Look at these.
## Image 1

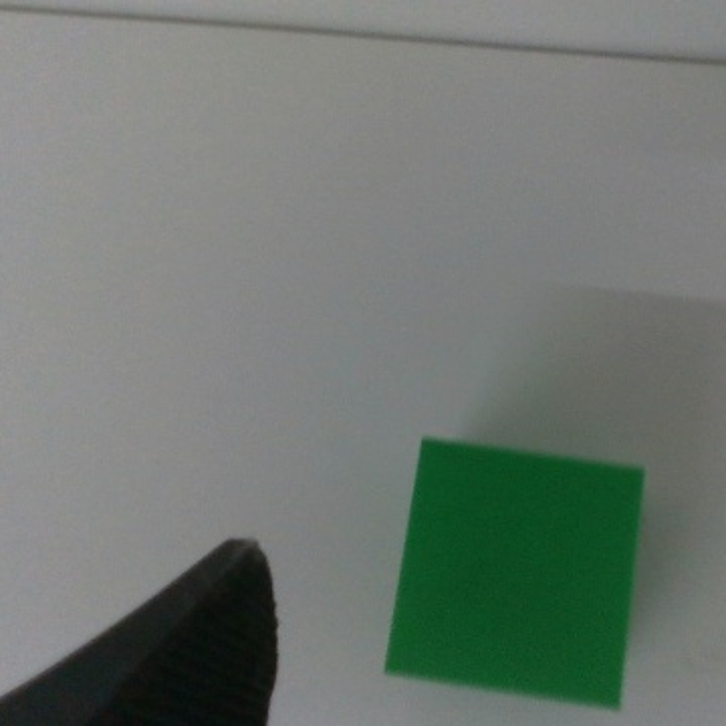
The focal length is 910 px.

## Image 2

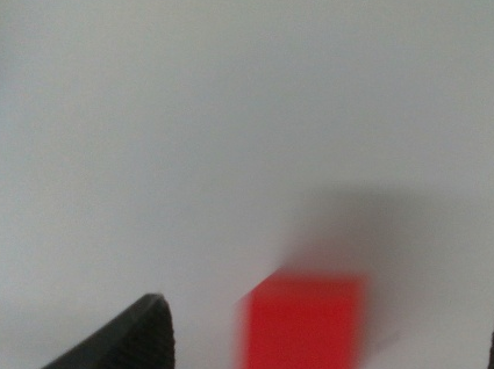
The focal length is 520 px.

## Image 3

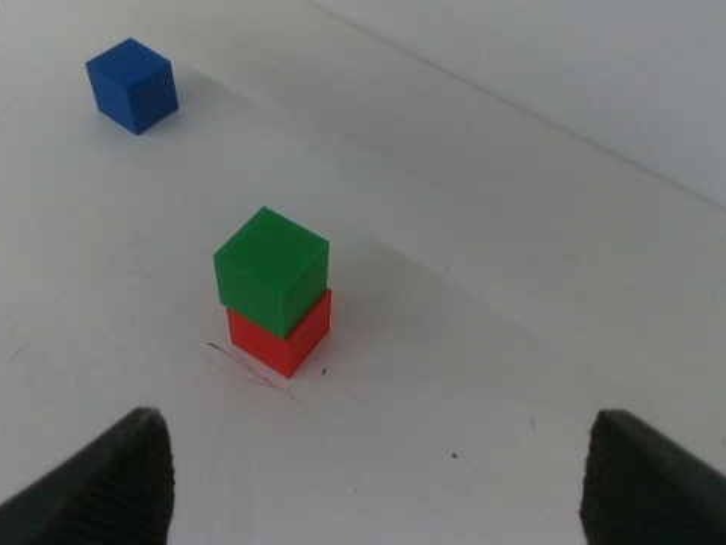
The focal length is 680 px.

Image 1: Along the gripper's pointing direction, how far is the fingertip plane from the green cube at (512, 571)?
2.7 inches.
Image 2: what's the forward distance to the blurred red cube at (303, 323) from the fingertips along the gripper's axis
4.2 inches.
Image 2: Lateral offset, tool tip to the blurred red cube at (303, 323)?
Left 0.3 inches.
